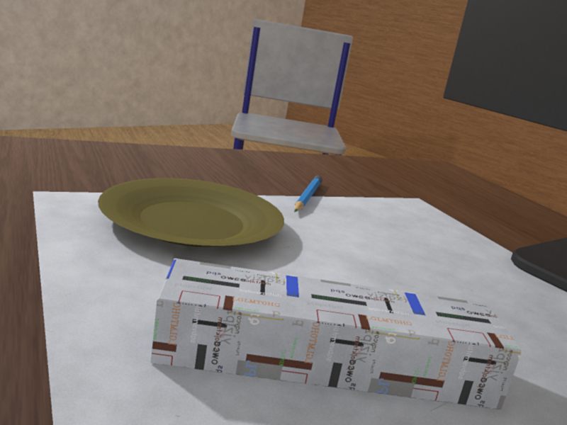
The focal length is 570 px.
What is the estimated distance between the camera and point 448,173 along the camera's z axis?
2.673ft

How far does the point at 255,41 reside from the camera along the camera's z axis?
2.355 m

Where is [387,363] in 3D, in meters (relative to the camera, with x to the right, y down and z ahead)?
(0.053, 0.078, 0.292)

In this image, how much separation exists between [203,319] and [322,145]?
186.8cm

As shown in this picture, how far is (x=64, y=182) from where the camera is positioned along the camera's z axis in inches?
20.57

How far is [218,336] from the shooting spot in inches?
11.26

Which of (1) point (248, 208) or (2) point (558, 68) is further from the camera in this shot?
(2) point (558, 68)

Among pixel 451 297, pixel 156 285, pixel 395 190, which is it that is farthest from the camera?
pixel 395 190

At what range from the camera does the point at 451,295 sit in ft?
1.405

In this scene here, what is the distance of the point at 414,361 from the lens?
0.958 feet

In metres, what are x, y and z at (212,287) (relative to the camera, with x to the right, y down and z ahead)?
(-0.037, 0.039, 0.299)

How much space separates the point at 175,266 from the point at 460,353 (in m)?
0.158

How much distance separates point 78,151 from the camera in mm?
619

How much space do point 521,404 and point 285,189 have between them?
1.161 ft

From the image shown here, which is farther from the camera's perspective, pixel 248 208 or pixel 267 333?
pixel 248 208

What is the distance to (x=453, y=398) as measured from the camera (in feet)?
0.984
